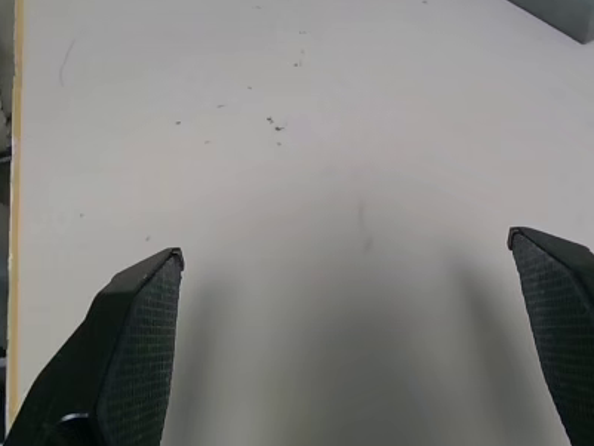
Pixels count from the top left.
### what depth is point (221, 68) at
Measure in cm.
23.6 centimetres

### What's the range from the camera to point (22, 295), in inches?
6.8 inches

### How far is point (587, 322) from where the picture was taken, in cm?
8.9 centimetres

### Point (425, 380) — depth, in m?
0.161 metres

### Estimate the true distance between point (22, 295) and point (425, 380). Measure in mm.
120 millimetres

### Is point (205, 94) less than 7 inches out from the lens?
no

